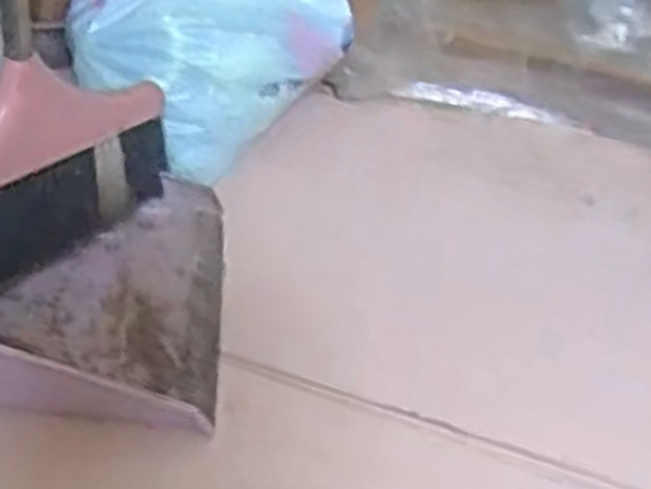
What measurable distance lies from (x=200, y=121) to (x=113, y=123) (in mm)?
112

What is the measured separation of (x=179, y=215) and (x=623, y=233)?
0.418 meters

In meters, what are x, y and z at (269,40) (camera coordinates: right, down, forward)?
(-0.049, -0.175, 0.871)

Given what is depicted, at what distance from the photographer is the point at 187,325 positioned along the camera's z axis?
2.689ft

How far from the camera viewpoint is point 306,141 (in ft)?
3.288

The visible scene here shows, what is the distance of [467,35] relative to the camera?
989mm

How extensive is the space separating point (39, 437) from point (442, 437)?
0.981ft

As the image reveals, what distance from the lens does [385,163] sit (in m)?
1.015

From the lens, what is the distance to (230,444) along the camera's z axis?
0.746 m

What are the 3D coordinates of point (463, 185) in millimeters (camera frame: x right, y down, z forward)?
(134, -58, 1018)

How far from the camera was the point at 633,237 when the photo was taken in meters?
0.950

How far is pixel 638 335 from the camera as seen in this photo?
0.890 m

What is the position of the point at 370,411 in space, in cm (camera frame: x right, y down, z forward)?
(3.2, 12.5, 77.4)

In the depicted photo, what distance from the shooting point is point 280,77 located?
0.904 m

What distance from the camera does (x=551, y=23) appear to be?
96.7 centimetres
